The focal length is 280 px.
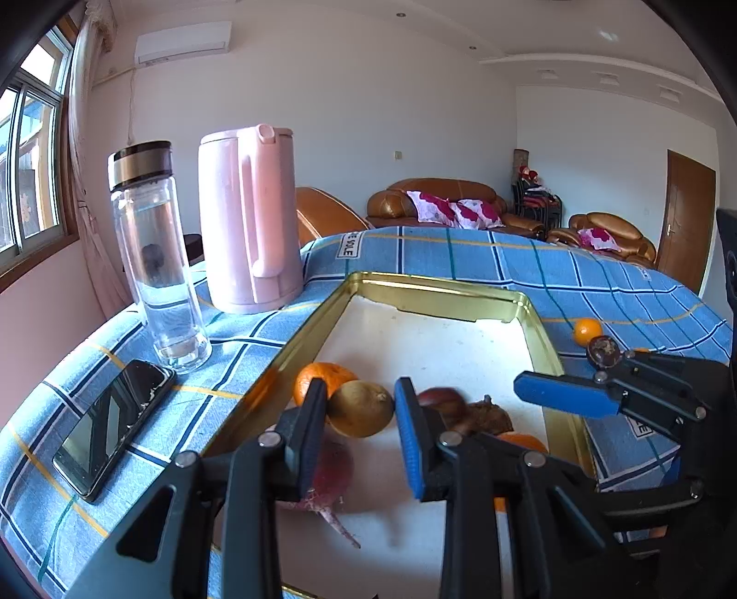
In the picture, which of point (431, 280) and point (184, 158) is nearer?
point (431, 280)

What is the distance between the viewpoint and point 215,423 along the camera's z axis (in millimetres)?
182

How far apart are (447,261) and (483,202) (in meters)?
2.94

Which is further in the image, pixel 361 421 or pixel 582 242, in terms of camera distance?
pixel 582 242

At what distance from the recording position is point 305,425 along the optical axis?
0.08 m

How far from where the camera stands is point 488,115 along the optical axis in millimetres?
2923

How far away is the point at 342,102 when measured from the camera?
2.05 m

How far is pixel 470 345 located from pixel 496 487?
8.37 inches

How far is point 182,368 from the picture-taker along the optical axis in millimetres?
234

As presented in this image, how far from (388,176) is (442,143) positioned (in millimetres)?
920

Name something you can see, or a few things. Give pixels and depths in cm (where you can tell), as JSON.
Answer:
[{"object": "gold-rimmed tray", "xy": [438, 295], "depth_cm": 29.6}, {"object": "phone", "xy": [115, 424]}, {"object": "glass bottle", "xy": [156, 257]}, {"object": "pink kettle", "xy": [248, 220], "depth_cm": 26.4}, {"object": "yellow-brown fruit", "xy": [361, 410], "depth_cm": 10.9}, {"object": "reddish fruit", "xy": [331, 470], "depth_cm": 11.6}]

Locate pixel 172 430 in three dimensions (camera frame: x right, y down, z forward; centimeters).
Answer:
(-14.6, 9.0, 17.0)

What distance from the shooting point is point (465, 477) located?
61 millimetres

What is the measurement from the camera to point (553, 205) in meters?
3.04

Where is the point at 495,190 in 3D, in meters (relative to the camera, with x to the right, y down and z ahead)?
(1.998, -1.830, 3.516)

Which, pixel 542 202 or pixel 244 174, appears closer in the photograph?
pixel 244 174

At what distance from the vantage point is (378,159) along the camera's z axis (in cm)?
250.4

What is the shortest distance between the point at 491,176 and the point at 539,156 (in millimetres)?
1029
